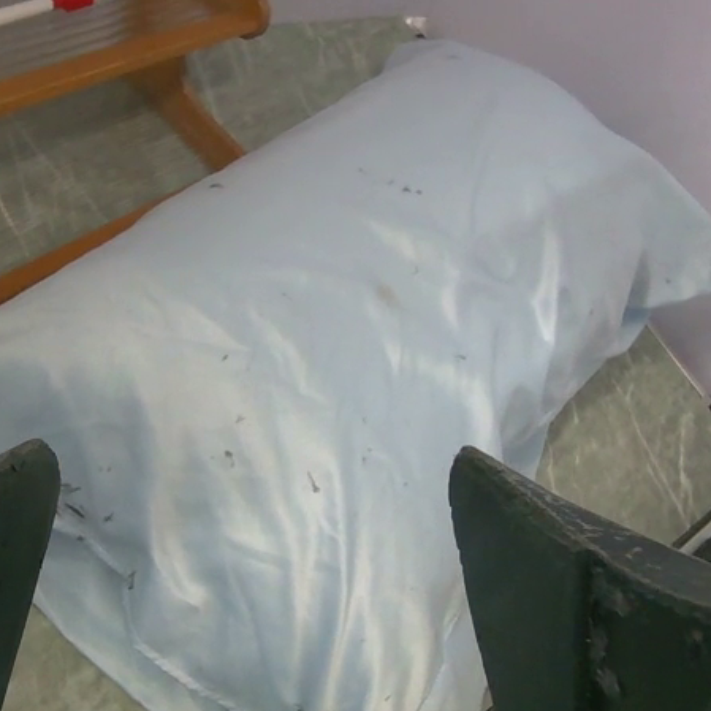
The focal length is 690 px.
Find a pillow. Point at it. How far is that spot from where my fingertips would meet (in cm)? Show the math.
Where the fingertips would meet: pixel (250, 455), depth ≈ 14.9 cm
Pillow: pixel (352, 315), depth ≈ 40.3 cm
Ahead = object depth − fingertip depth = 40.3 − 14.9 = 25.4 cm
Right of the fingertips ≈ 4.9 cm
Down from the fingertips ≈ -5.2 cm
Total distance = √(ahead² + right² + down²) = √(25.4² + 4.9² + (-5.2)²) = 26.4 cm
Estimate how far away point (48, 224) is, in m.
0.563
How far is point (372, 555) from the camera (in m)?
0.370
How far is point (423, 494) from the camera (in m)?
0.392
